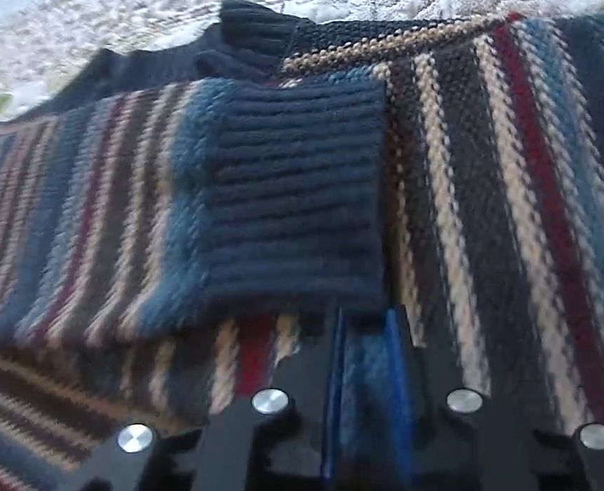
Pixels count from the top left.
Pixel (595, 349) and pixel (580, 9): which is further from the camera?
pixel (580, 9)

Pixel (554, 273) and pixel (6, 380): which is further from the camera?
pixel (6, 380)

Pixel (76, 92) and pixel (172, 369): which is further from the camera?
pixel (76, 92)

